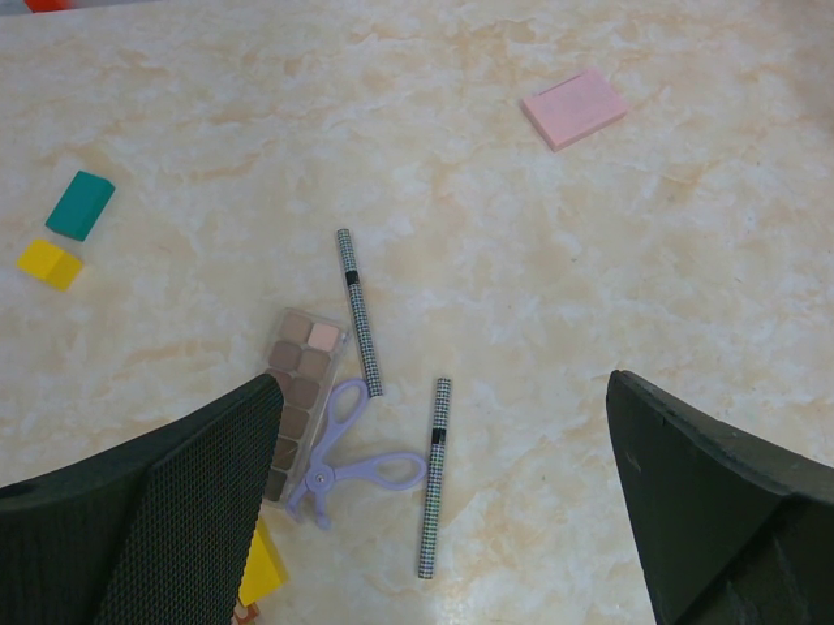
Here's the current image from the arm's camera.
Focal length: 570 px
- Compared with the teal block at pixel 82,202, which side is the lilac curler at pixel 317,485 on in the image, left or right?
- right
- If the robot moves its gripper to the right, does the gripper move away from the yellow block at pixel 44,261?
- yep
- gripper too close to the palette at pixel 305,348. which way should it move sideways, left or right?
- right
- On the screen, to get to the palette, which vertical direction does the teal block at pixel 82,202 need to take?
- down
